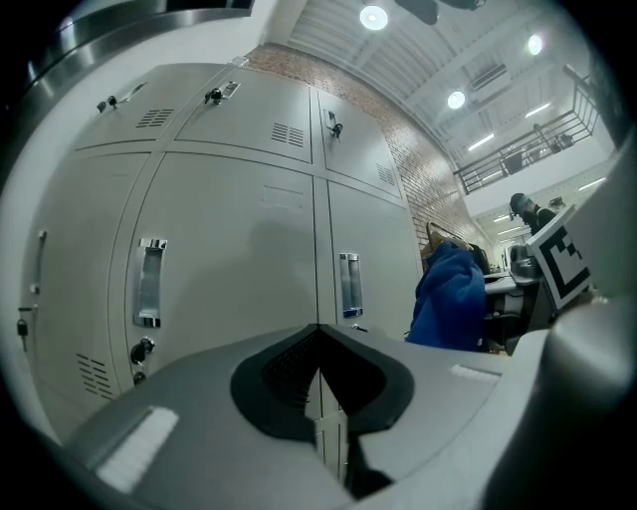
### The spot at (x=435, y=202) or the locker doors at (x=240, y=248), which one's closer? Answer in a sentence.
Of the locker doors at (x=240, y=248) and the spot at (x=435, y=202), nearest the camera position is the locker doors at (x=240, y=248).

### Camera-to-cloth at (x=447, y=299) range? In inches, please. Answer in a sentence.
Relative to the camera, the cloth at (x=447, y=299) sits at a depth of 4.9 in.

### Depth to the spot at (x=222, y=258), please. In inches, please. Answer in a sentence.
Along the camera's viewing axis, the spot at (x=222, y=258) is 6.8 in out.

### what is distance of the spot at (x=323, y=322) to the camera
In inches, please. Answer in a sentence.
The camera is separated from the spot at (x=323, y=322) by 8.3 in.

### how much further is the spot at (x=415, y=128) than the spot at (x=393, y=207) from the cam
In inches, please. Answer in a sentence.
Relative to the spot at (x=393, y=207), the spot at (x=415, y=128) is further back by 95.5 in.

